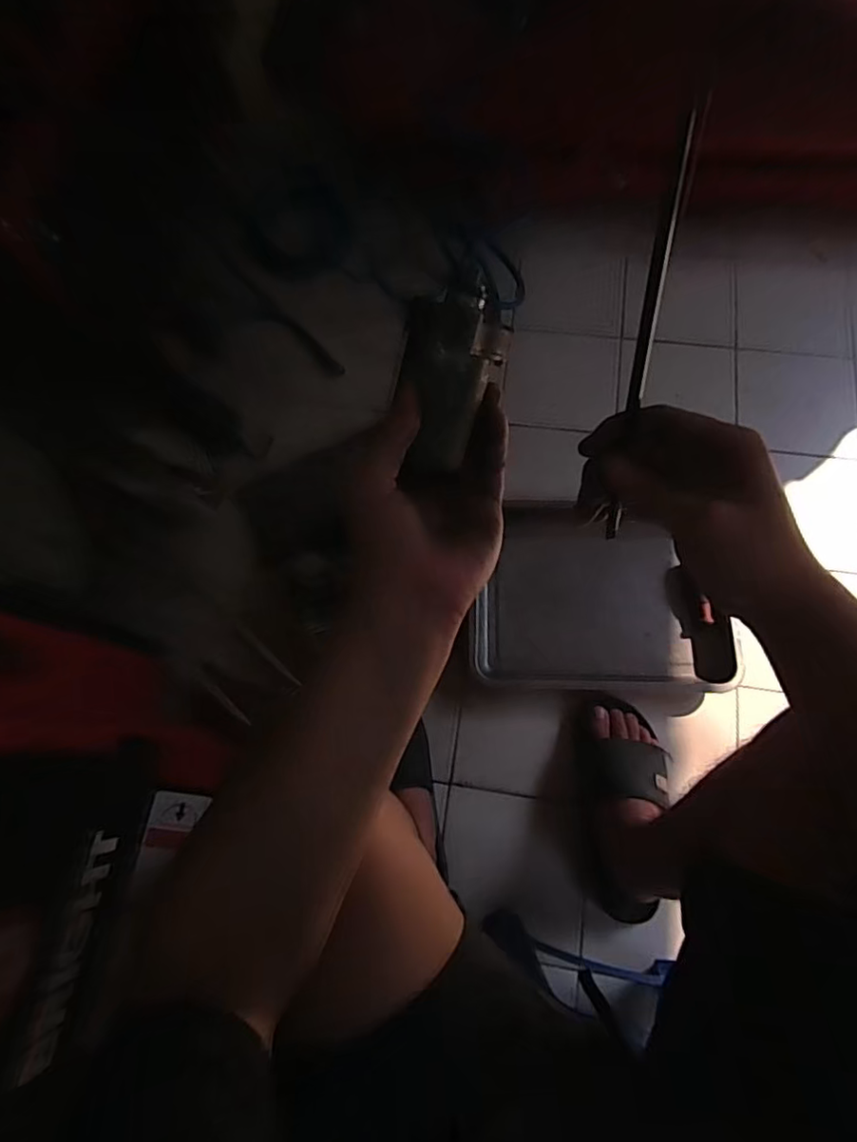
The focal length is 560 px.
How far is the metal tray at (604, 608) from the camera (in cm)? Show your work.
Endpoints: (468, 619), (732, 621)
Real span ≈ 39.2 cm
Apparent span = sqrt((732 - 468)^2 + (621 - 619)^2) = 264 px
Depth = focal length * real span / apparent span = 560 * 39.2 / 264 = 83.2 cm
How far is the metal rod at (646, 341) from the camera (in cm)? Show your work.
Endpoints: (698, 95), (605, 539)
Real span ≈ 22.7 cm
Apparent span = sqrt((698 - 605)^2 + (539 - 95)^2) = 454 px
Depth = focal length * real span / apparent span = 560 * 22.7 / 454 = 28.0 cm
